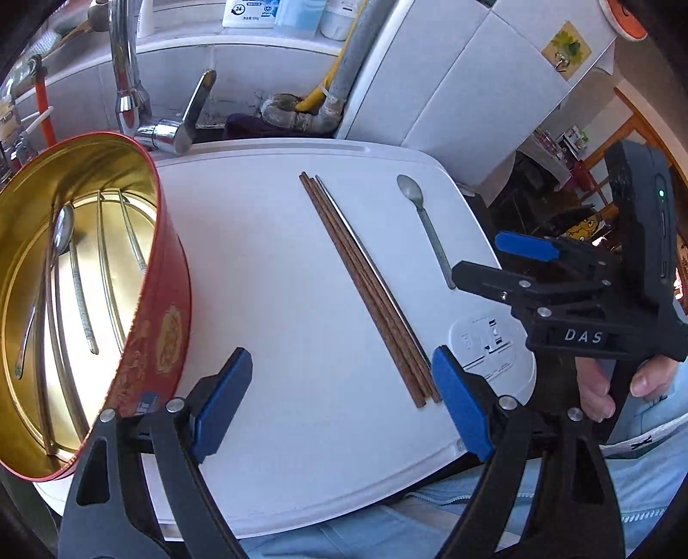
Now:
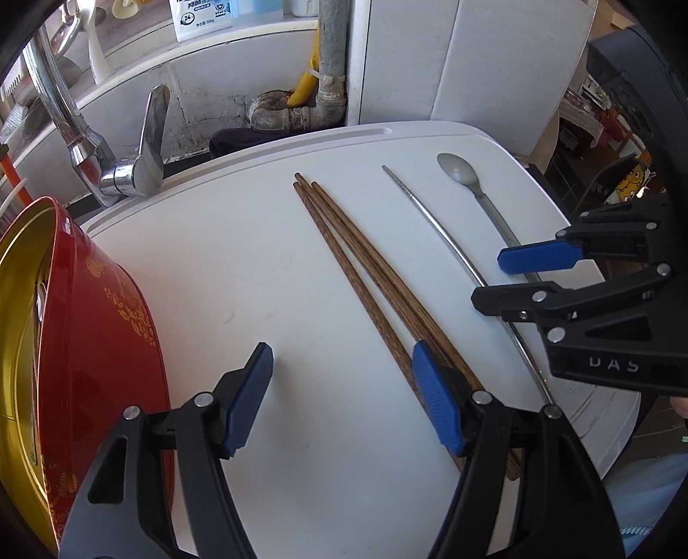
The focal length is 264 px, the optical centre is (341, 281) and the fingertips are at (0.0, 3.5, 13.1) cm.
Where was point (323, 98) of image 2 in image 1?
[325, 112]
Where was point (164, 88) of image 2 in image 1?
[214, 72]
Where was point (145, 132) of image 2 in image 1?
[192, 105]
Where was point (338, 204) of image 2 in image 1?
[329, 197]
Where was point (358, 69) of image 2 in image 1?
[359, 97]
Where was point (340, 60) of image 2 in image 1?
[347, 88]
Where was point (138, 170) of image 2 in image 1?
[178, 133]
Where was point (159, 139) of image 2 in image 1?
[198, 112]
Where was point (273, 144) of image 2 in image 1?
[282, 140]
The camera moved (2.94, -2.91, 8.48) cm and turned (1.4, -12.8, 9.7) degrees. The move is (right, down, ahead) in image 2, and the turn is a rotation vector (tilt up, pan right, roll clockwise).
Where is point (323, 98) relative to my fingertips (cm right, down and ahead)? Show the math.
In image 1: (325, 112)
Lens distortion: too large to triangulate
Depth by eye ≈ 23.8 cm
Right of the camera ≈ -1.9 cm
Down from the camera ≈ -20.1 cm
Offset = (right, down, depth) − fingertips = (-1.9, -20.1, 23.8) − (0.0, 3.5, 13.1) = (-1.9, -23.6, 10.7) cm
Between the fingers? no
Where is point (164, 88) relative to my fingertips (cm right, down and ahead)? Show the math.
In image 1: (214, 72)
Lens distortion: too large to triangulate
Depth by eye ≈ 14.7 cm
Right of the camera ≈ -15.8 cm
Down from the camera ≈ -17.4 cm
Offset = (right, down, depth) − fingertips = (-15.8, -17.4, 14.7) − (0.0, 3.5, 13.1) = (-15.8, -20.9, 1.6) cm
Between the fingers? no
